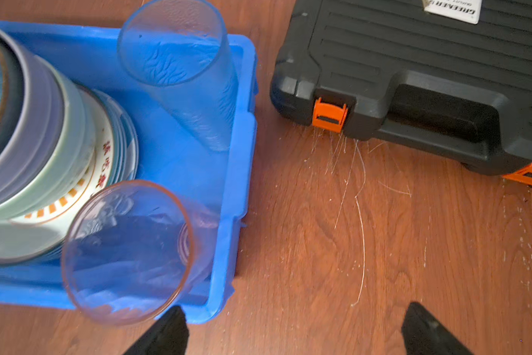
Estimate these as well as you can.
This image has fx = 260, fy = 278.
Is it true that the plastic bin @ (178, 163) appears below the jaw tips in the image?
No.
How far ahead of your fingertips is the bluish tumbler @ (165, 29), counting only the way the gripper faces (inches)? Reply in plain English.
The along-axis distance from the fingertips to the bluish tumbler @ (165, 29) works out to 7.8 inches.
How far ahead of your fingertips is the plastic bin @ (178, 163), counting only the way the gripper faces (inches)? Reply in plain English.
The along-axis distance from the fingertips to the plastic bin @ (178, 163) works out to 9.1 inches.
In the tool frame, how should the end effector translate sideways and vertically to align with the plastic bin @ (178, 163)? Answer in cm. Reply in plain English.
The sideways and vertical offset from the gripper's axis to the plastic bin @ (178, 163) is 14.2 centimetres to the left and 5.0 centimetres down.
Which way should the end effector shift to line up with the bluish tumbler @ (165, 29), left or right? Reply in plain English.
To reach the bluish tumbler @ (165, 29), the hand has to go left.
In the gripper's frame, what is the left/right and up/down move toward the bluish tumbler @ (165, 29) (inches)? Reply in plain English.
To line the gripper up with the bluish tumbler @ (165, 29) in its own frame, it should move 4.4 inches to the left and 3.6 inches up.
